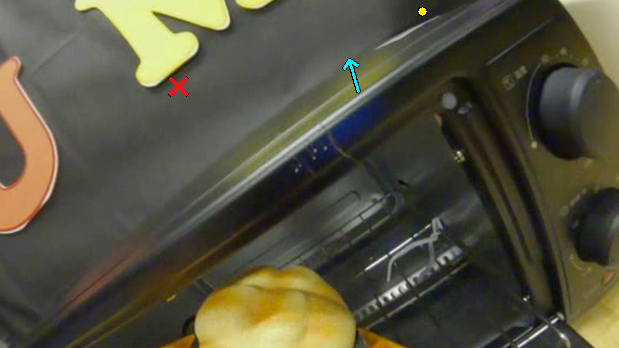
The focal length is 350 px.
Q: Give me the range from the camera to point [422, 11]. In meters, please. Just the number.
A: 0.477
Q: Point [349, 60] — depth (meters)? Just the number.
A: 0.477
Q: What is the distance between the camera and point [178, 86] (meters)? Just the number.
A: 0.485
